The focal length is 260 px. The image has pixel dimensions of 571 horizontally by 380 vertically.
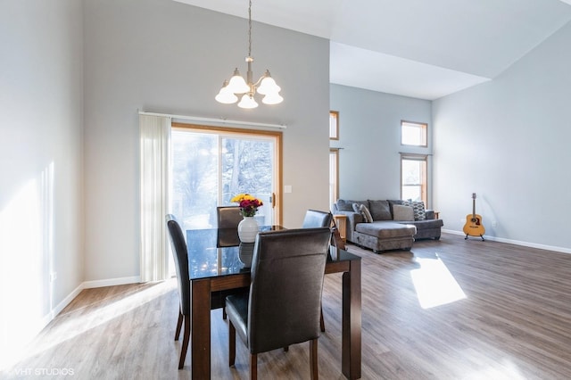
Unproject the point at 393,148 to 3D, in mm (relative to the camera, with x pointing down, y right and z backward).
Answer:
(-1083, 2831, -6891)

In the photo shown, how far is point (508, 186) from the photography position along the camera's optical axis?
5.64 meters

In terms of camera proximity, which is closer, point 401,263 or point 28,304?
point 28,304

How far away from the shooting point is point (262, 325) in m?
1.37

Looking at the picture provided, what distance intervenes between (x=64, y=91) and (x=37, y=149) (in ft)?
2.70

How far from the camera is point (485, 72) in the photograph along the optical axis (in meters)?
5.68

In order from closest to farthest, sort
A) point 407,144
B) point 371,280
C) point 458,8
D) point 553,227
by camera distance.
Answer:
point 371,280 → point 458,8 → point 553,227 → point 407,144

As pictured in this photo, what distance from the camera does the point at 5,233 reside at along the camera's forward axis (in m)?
1.88

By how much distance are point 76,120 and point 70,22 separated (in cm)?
103

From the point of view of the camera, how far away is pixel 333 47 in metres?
4.66

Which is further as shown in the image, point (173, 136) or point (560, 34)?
point (560, 34)

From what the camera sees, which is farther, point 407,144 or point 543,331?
point 407,144

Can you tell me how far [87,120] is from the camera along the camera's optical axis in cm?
314

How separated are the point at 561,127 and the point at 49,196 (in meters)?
7.75

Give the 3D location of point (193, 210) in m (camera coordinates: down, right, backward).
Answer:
(0.28, -1.30, -3.72)

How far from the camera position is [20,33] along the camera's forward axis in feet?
6.70

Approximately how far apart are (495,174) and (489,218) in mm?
1022

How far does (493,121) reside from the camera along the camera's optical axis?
592 cm

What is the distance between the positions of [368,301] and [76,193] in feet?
11.4

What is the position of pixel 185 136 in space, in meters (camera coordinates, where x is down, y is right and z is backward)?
(-0.74, -1.40, -3.67)

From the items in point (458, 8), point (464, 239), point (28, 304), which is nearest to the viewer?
point (28, 304)

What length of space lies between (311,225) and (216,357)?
134 centimetres

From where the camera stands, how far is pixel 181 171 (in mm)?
3652
